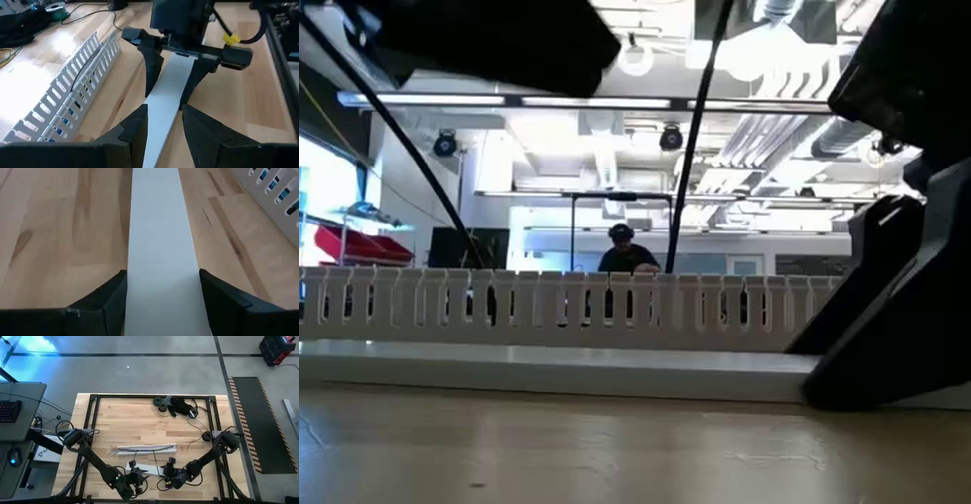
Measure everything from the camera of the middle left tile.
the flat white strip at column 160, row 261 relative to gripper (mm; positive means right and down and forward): (-3, -15, -4)
